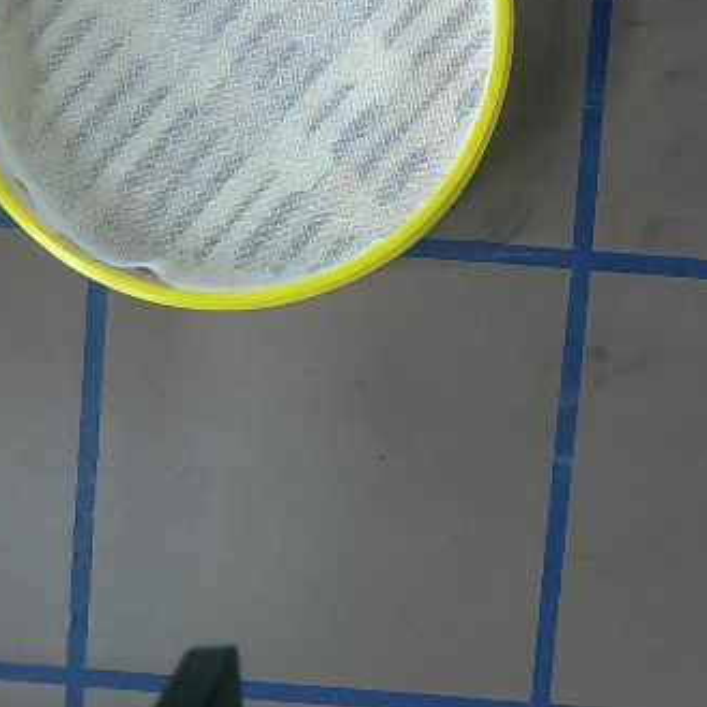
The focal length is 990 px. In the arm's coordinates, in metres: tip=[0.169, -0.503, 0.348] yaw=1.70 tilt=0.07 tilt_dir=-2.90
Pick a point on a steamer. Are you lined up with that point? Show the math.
Steamer: pixel (224, 44)
Where the gripper would land: (495, 392)
Error right in the picture ≈ -0.110 m
Error up in the picture ≈ 0.157 m
Picture right, in the arm's axes = (cos(yaw), sin(yaw)) = (cos(1.70), sin(1.70)) = (-0.129, 0.992)
Picture up, in the arm's axes = (-sin(yaw), cos(yaw)) = (-0.992, -0.129)
Move = error right × picture right + error up × picture up = -0.110 × (-0.129, 0.992) + 0.157 × (-0.992, -0.129) = (-0.142, -0.129) m
Target = tip + move = (0.169, -0.503) + (-0.142, -0.129) = (0.027, -0.632) m
Length of the move = √((-0.142)² + (-0.129)²) = 0.192 m
Lined up (within 0.02 m)? 0.192 ≥ 0.02, so no
